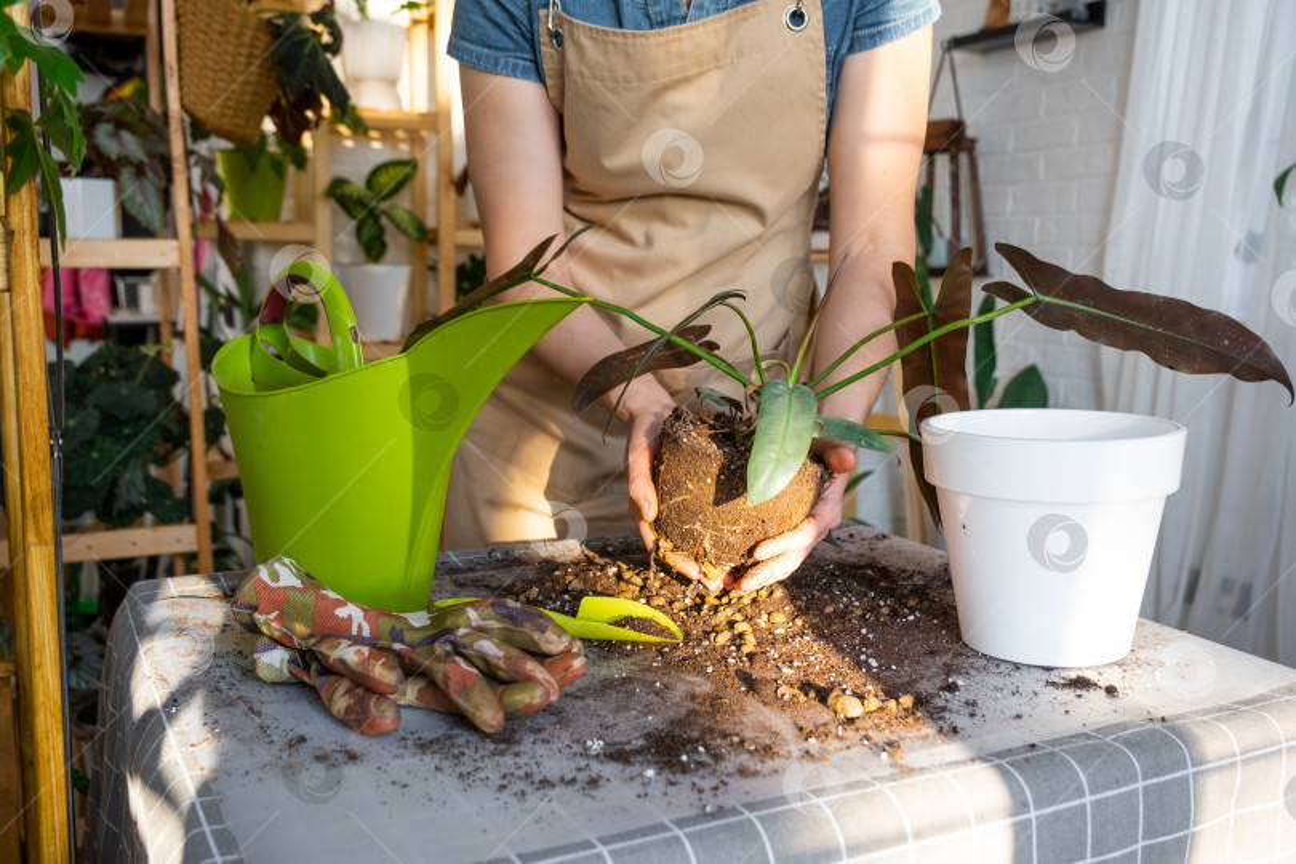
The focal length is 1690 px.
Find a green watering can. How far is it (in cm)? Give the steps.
Location: (362, 434)
Opposite edges: (288, 556), (490, 306)
Size in the image = sqrt((490 - 288)**2 + (556 - 306)**2) = 321 px
Physical size ~ 23.7 cm
Distance from the camera = focal length * physical size / size in the image = 1690 * 23.7 / 321 = 124.8 cm
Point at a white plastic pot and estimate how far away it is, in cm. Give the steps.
Location: (1050, 525)
Opposite edges: (1047, 663), (1053, 410)
Size in the image = sqrt((1053 - 1047)**2 + (663 - 410)**2) = 253 px
Physical size ~ 18.0 cm
Distance from the camera = focal length * physical size / size in the image = 1690 * 18.0 / 253 = 120.2 cm
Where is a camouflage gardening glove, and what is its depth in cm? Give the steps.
Location: (405, 653)
Opposite edges: (236, 618), (575, 679)
Size in the image = sqrt((575 - 236)**2 + (679 - 618)**2) = 344 px
Physical size ~ 23.5 cm
Distance from the camera = focal length * physical size / size in the image = 1690 * 23.5 / 344 = 115.5 cm
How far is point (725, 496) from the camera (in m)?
1.284
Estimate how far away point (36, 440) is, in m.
1.306
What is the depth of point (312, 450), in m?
1.224
